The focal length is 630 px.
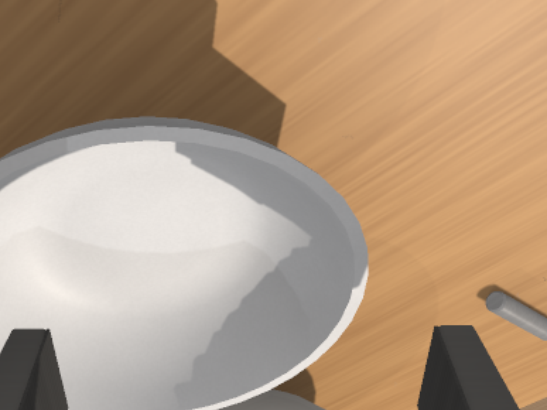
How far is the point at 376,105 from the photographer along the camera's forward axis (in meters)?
0.145

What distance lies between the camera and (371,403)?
24.0cm

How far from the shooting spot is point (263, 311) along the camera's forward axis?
16.7 centimetres

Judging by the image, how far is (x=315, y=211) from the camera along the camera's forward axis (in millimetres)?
138

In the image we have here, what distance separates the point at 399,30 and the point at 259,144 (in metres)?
0.044

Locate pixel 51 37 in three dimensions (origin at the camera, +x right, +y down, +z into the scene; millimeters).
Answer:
(-42, -32, 119)

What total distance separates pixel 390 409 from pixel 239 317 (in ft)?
0.345

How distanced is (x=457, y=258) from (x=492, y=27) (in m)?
0.074

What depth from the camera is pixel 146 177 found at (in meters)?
0.141

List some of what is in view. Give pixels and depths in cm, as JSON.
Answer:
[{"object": "bowl", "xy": [142, 266], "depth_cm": 16.1}]

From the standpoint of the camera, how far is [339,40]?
0.433 feet

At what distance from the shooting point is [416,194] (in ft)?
0.548

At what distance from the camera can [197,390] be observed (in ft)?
0.556

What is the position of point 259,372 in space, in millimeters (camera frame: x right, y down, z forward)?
(-4, 44, 167)
